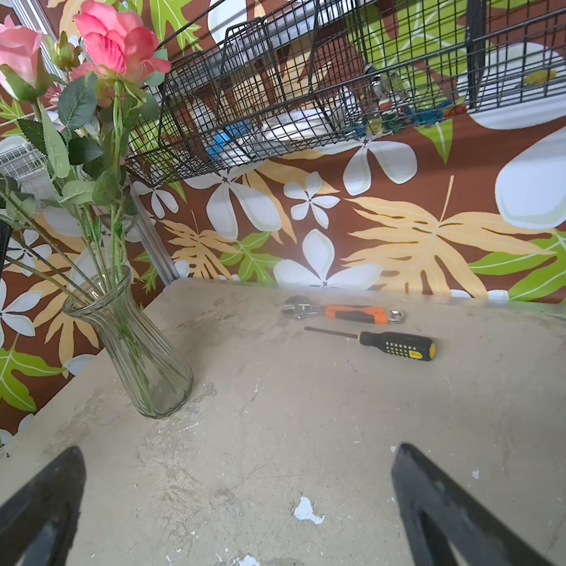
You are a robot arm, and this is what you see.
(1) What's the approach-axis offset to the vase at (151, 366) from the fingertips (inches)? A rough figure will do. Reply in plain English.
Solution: Only counting the approach direction, the vase at (151, 366) is forward of the fingertip plane by 12 in.
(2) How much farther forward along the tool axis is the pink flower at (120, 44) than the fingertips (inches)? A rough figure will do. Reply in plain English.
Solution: Projected onto the approach axis, the distance from the fingertips to the pink flower at (120, 44) comes to 11 in.
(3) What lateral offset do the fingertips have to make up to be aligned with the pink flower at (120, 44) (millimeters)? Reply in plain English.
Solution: The lateral move that lines the hand up with the pink flower at (120, 44) is 107 mm to the left.
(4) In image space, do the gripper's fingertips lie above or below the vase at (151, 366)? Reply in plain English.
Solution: In the photo, the gripper's fingertips are below the vase at (151, 366).
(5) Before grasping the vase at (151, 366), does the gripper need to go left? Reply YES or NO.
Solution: YES.
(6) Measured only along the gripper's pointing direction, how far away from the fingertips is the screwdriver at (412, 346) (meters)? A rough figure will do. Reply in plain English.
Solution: The gripper's remaining advance to be level with the screwdriver at (412, 346) is 0.26 m.
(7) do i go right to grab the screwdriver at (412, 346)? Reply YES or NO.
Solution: YES.
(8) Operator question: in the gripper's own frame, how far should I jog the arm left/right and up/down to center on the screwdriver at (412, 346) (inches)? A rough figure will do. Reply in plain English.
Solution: Aligning the claw with the screwdriver at (412, 346) in gripper coordinates takes 9 in to the right and 6 in down.
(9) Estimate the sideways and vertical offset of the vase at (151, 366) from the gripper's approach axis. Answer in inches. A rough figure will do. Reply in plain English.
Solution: The in-plane displacement from the gripper axis to the vase at (151, 366) amounts to 5 in to the left and 9 in down.
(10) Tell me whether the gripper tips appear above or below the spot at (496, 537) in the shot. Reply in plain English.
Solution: The gripper tips appear above the spot at (496, 537) in the shot.
